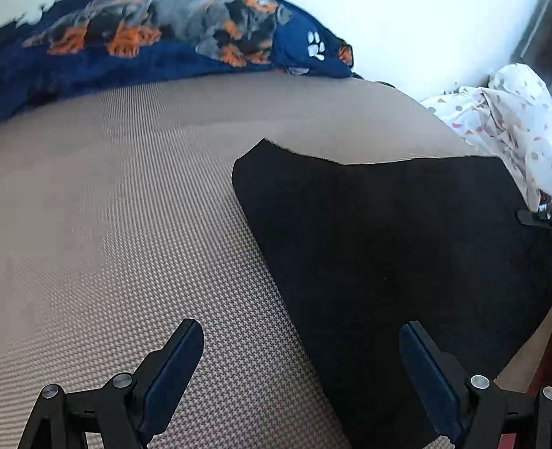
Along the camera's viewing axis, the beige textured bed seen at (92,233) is 17.6 centimetres out.
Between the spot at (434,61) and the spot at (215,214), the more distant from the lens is the spot at (434,61).
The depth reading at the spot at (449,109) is 78.0 centimetres.
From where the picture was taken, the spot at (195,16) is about 32.5 centimetres away.
